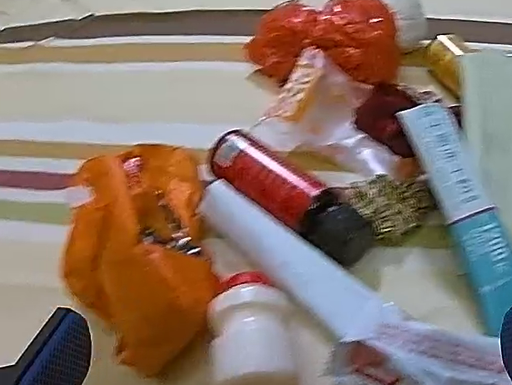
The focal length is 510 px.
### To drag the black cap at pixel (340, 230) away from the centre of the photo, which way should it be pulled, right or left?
Right.

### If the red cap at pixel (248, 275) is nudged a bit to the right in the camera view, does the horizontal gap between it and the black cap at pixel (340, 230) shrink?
Yes.

